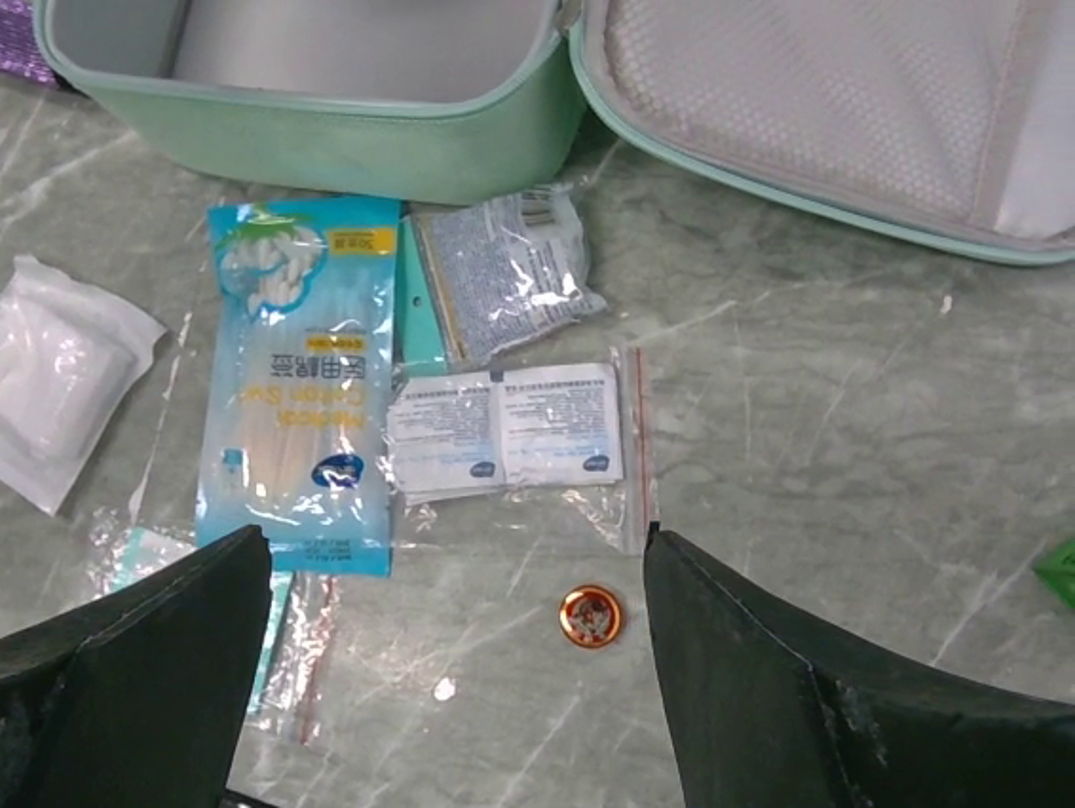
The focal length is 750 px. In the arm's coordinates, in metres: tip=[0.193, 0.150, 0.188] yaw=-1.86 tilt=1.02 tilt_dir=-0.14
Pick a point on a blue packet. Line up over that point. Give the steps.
Blue packet: at (301, 384)
Spot straight below the gripper: (571, 548)
Gap right in the picture ≈ -0.116 m
Gap up in the picture ≈ 0.072 m
Picture right, in the arm's axes = (cos(yaw), sin(yaw)) = (cos(-1.86), sin(-1.86)) = (-0.285, -0.958)
Picture up, in the arm's axes = (-sin(yaw), cos(yaw)) = (0.958, -0.285)
Move = gap right · picture right + gap up · picture up = -0.116 · (-0.285, -0.958) + 0.072 · (0.958, -0.285) = (0.102, 0.091) m
Target = tip + move = (0.193, 0.150) + (0.102, 0.091) = (0.295, 0.241) m
Distance to move = √(0.102² + 0.091²) = 0.137 m
Already lined up (within 0.02 m)? 0.137 ≥ 0.02, so no
